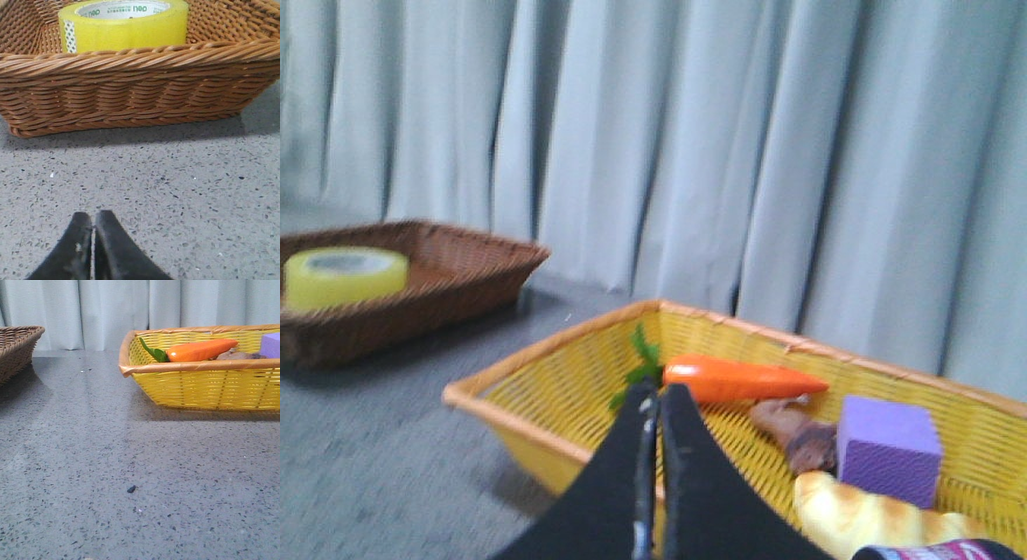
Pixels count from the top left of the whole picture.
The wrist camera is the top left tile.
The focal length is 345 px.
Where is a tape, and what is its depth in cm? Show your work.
Pixel: (124, 24)
Endpoints: (59, 28), (186, 21)
Apparent size = √((186 - 59)² + (28 - 21)²) = 127 px
Real size ≈ 10.3 cm
Distance = focal length × real size / apparent size = 345 × 10.3 / 127 = 28.0 cm
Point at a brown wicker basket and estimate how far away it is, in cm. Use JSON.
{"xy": [125, 84], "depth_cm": 21.3}
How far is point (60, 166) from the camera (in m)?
0.226
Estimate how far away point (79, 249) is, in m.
0.083
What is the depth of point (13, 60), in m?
0.195
